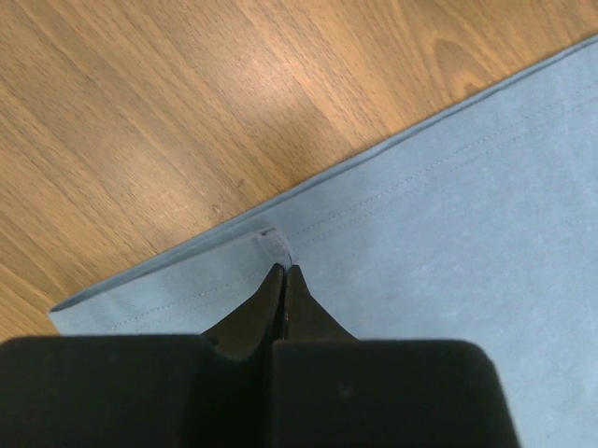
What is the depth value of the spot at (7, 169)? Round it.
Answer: It's about 6 in away.
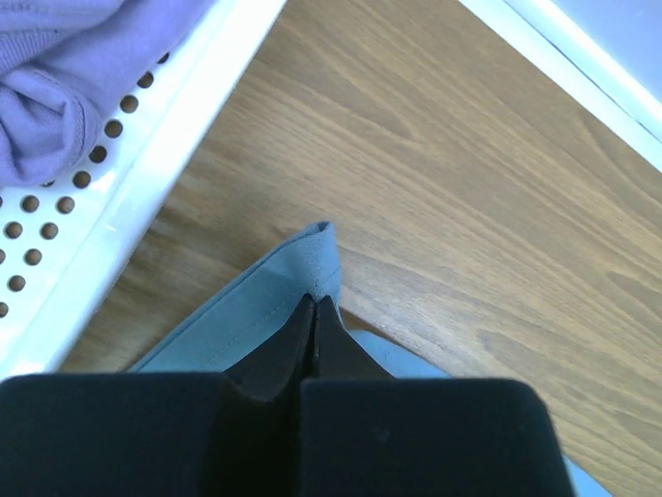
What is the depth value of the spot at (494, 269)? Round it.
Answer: It's about 9 in away.
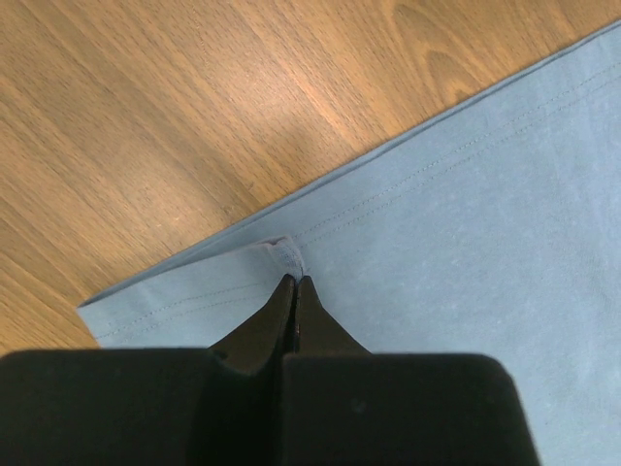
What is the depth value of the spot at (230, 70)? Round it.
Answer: It's about 7 in away.
